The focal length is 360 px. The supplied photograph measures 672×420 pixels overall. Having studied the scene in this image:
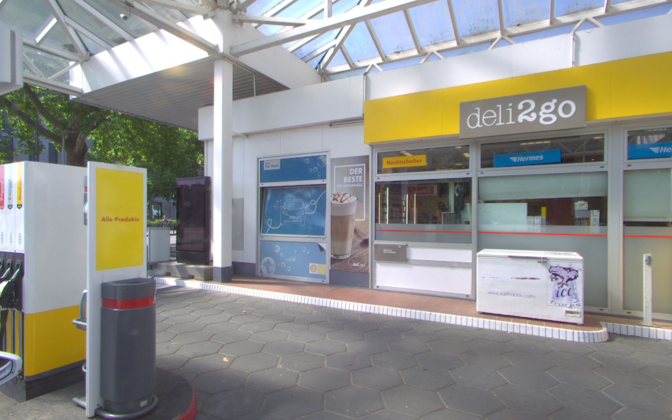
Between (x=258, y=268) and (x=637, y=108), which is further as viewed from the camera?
(x=258, y=268)

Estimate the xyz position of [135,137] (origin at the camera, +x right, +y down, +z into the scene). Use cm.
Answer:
(-1251, -429, 2266)

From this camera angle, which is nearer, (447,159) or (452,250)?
(452,250)

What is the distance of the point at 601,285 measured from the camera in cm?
541

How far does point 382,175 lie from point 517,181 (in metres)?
2.81

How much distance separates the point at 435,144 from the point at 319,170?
2.54 m

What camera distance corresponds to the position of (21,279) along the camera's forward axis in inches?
115

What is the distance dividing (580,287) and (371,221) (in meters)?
3.65

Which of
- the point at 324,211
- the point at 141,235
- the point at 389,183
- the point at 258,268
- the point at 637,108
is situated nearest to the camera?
the point at 141,235

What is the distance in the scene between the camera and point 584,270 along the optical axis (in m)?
4.78

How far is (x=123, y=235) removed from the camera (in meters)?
2.75

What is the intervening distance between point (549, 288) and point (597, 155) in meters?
4.41

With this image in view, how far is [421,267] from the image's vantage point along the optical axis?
267 inches

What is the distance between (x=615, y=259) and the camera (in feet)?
17.6

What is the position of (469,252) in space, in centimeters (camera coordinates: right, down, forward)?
(239, 73, 639)

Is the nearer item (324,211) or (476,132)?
(476,132)

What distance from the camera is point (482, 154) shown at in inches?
245

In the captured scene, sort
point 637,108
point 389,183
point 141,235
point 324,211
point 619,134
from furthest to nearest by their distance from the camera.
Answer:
point 324,211, point 389,183, point 619,134, point 637,108, point 141,235

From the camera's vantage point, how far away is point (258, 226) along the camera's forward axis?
8.73 metres

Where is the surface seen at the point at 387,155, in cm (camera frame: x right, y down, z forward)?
(116, -117, 819)

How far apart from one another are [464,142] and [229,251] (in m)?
5.41

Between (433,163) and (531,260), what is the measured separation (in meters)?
4.78

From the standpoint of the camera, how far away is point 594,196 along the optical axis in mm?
5528
